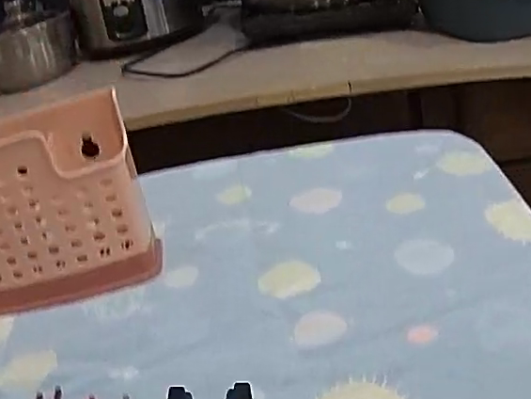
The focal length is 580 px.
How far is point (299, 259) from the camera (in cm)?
44.9
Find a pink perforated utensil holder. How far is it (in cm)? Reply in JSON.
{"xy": [31, 214], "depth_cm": 43.3}
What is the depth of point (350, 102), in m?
0.762
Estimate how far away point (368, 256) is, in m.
0.430
